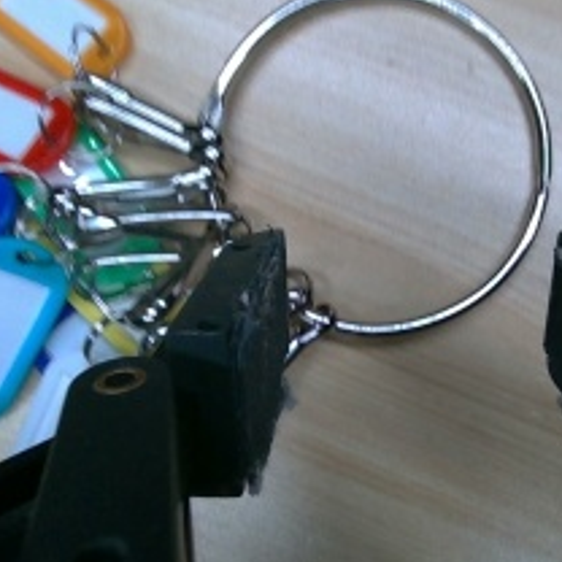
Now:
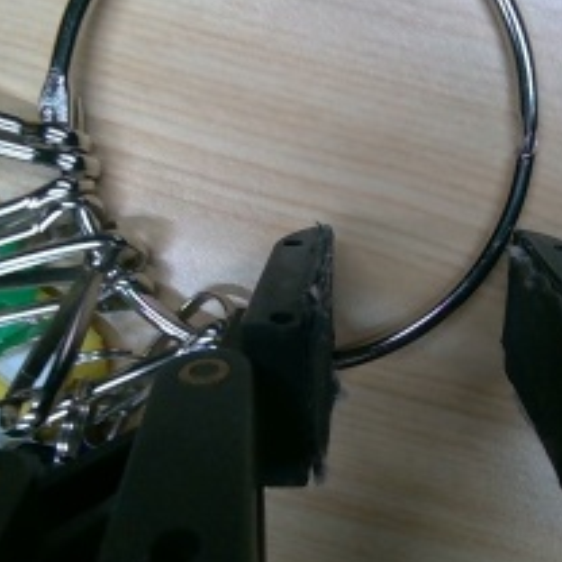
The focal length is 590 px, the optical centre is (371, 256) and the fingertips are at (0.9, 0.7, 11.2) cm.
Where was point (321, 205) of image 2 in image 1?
[386, 222]
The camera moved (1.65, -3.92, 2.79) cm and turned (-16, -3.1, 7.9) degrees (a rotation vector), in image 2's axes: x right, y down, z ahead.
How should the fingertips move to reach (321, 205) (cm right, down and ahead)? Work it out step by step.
In image 1: (386, 222)
Lens distortion: small
Corrected for the turn = (386, 222) rotated by (16, 3.1, -7.9) degrees = (403, 45)
Disparity in y = 45 - 205 = -160 px
Pixels from centre = 45 - 256 = -211 px
Depth = (focal length · move down - pixels from centre · move ahead) / disparity = (590 · (-3.92) - (-211) · 2.79) / (-160) = (-2312.8 - (-588.69)) / (-160) = -1724.11 / (-160) = 10.8 cm
Right of the camera = (x - centre x) · depth / focal length = (321 - 371) · 10.8 / 590 = -0.9 cm
Down from the camera = (y - centre y) · depth / focal length = (205 - 256) · 10.8 / 590 = -0.9 cm
Offset = (right, down, depth) - fingertips = (-0.9, -0.9, 10.8) - (0.9, 0.7, 11.2) = (-1.8, -1.6, -0.4) cm
Is that point where the fingertips would close? maybe
